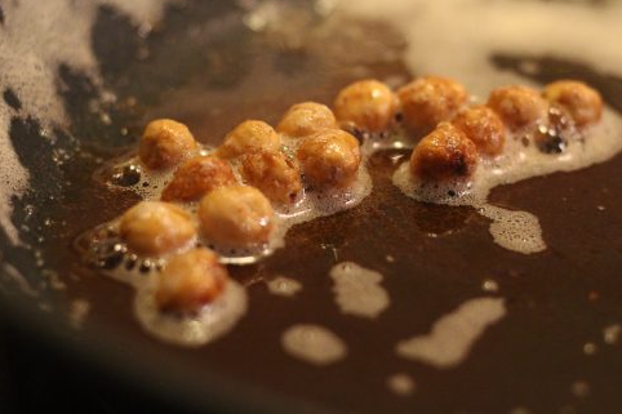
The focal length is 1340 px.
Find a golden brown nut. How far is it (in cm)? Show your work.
Pixel: (156, 228)
Endpoints: (119, 227), (195, 228)
Apparent size = sqrt((195 - 119)**2 + (228 - 227)**2) = 76 px
Actual size ~ 1.4 cm
Distance from the camera = focal length * actual size / apparent size = 1340 * 1.4 / 76 = 24.7 cm
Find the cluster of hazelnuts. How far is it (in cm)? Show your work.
Pixel: (316, 165)
Endpoints: (123, 231), (583, 84)
Apparent size = sqrt((583 - 123)**2 + (231 - 84)**2) = 483 px
Actual size ~ 9.5 cm
Distance from the camera = focal length * actual size / apparent size = 1340 * 9.5 / 483 = 26.4 cm
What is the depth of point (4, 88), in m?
0.272
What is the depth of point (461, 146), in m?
0.264
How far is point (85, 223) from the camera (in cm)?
25.3
